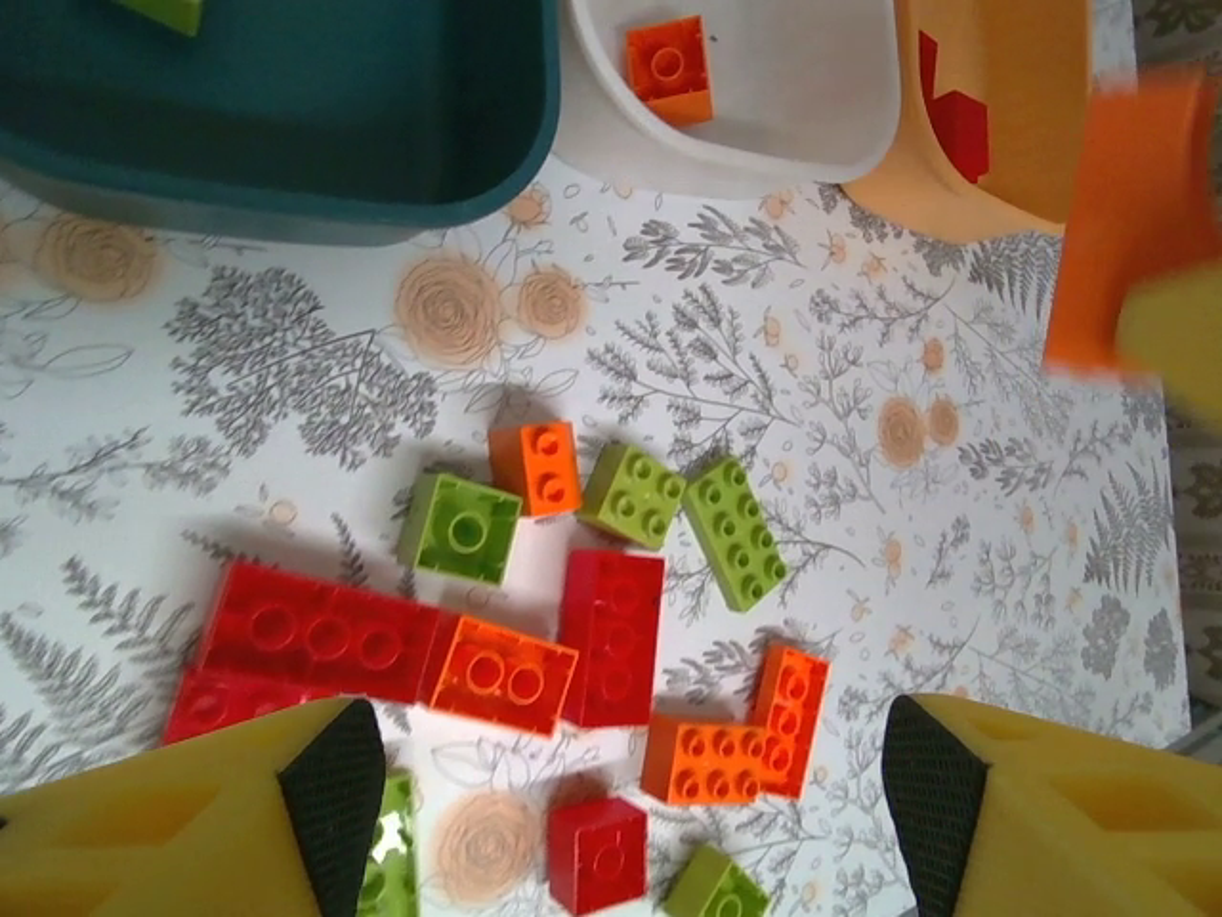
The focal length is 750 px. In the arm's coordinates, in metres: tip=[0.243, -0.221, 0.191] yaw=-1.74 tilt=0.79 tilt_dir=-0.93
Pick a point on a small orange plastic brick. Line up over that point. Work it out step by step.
Small orange plastic brick: at (669, 62)
Spot straight below the gripper: (332, 617)
Error right in the image: about 0.127 m
Error up in the image: about 0.215 m
Image right, in the arm's axes = (cos(yaw), sin(yaw)) = (cos(-1.74), sin(-1.74)) = (-0.168, -0.986)
Image up, in the arm's axes = (-sin(yaw), cos(yaw)) = (0.986, -0.168)
Move = error right * image right + error up * image up = 0.127 * (-0.168, -0.986) + 0.215 * (0.986, -0.168) = (0.191, -0.161) m
Target = tip + move = (0.243, -0.221) + (0.191, -0.161) = (0.434, -0.382) m
Distance to move = sqrt(0.191^2 + (-0.161)^2) = 0.250 m
Lined up before moving (within 0.02 m)? 0.250 >= 0.02, so no
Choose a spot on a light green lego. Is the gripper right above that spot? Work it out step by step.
Light green lego: at (736, 539)
Spot straight below the gripper: (332, 617)
Error right in the image: about 0.171 m
Error up in the image: about 0.019 m
Image right, in the arm's axes = (cos(yaw), sin(yaw)) = (cos(-1.74), sin(-1.74)) = (-0.168, -0.986)
Image up, in the arm's axes = (-sin(yaw), cos(yaw)) = (0.986, -0.168)
Move = error right * image right + error up * image up = 0.171 * (-0.168, -0.986) + 0.019 * (0.986, -0.168) = (-0.010, -0.172) m
Target = tip + move = (0.243, -0.221) + (-0.010, -0.172) = (0.233, -0.393) m
Distance to move = sqrt((-0.010)^2 + (-0.172)^2) = 0.172 m
Lined up (within 0.02 m)? 0.172 >= 0.02, so no
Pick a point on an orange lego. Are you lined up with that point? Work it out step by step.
Orange lego: at (531, 457)
Spot straight below the gripper: (332, 617)
Error right in the image: about 0.062 m
Error up in the image: about 0.050 m
Image right, in the arm's axes = (cos(yaw), sin(yaw)) = (cos(-1.74), sin(-1.74)) = (-0.168, -0.986)
Image up, in the arm's axes = (-sin(yaw), cos(yaw)) = (0.986, -0.168)
Move = error right * image right + error up * image up = 0.062 * (-0.168, -0.986) + 0.050 * (0.986, -0.168) = (0.039, -0.070) m
Target = tip + move = (0.243, -0.221) + (0.039, -0.070) = (0.282, -0.291) m
Distance to move = sqrt(0.039^2 + (-0.070)^2) = 0.080 m
Lined up (within 0.02 m)? 0.080 >= 0.02, so no
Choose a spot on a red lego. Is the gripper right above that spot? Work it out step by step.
Red lego: at (613, 591)
Spot straight below the gripper: (332, 617)
Error right in the image: about 0.100 m
Error up in the image: about 0.002 m
Image right, in the arm's axes = (cos(yaw), sin(yaw)) = (cos(-1.74), sin(-1.74)) = (-0.168, -0.986)
Image up, in the arm's axes = (-sin(yaw), cos(yaw)) = (0.986, -0.168)
Move = error right * image right + error up * image up = 0.100 * (-0.168, -0.986) + 0.002 * (0.986, -0.168) = (-0.015, -0.099) m
Target = tip + move = (0.243, -0.221) + (-0.015, -0.099) = (0.228, -0.320) m
Distance to move = sqrt((-0.015)^2 + (-0.099)^2) = 0.100 m
Lined up (within 0.02 m)? 0.100 >= 0.02, so no
